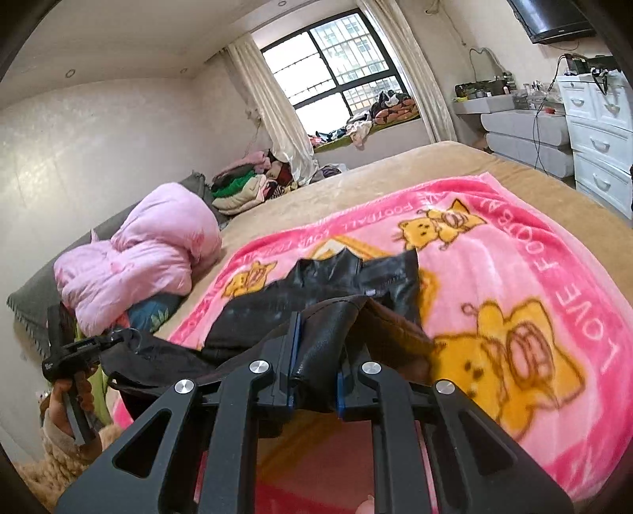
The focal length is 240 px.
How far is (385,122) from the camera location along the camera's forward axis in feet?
7.981

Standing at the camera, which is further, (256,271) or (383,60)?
(383,60)

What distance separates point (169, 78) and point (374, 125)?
8.994ft

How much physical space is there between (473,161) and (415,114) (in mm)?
1967

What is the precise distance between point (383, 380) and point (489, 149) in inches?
104.67

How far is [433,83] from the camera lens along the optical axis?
1.911 meters

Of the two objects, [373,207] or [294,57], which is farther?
[294,57]

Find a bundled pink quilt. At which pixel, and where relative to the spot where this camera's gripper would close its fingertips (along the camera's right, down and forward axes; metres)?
(150,253), offset (-0.640, -0.064, 0.669)

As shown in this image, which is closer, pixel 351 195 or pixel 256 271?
pixel 256 271

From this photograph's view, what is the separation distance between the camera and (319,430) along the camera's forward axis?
0.234 m

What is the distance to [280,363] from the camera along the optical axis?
8.0cm

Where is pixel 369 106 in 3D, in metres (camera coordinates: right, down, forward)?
(0.716, -1.991, 2.622)

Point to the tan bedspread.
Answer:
[415,166]

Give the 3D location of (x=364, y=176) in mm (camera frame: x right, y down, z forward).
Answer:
(294, -488, 1342)

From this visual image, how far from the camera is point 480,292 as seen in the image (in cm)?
29.4

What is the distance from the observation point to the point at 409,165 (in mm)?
1166

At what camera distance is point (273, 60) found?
2684 mm

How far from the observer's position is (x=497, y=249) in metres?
0.344

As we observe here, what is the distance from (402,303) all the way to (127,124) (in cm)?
274.3
